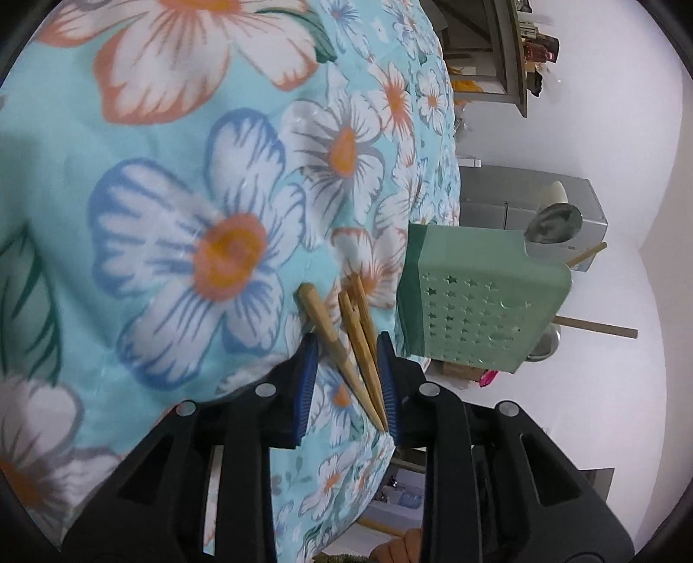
Query: From the camera's point of view, which is nearer: the surface at (357, 140) or the surface at (552, 364)?
Result: That's the surface at (357, 140).
Query: Give me the range from the camera to the surface at (247, 291). (in millimetres)
Result: 63 millimeters.
Query: The surface at (357, 140) to the surface at (247, 291), how far? (in millimetres)
Result: 67 millimeters or so.
Query: The surface at (416, 445) further away than the surface at (285, 312)?
Result: No.
Query: How much farther from the viewer is the surface at (484, 189) than the surface at (286, 207)? (in millimetres)
Result: by 1732 millimeters
Query: distance the surface at (416, 445) and the surface at (285, 312)
(in millimetres)
Result: Just about 58 millimeters.
Query: Measure the straight-line distance from the surface at (286, 207) to the surface at (552, 364). (in millimetres)
Result: 2213 millimeters
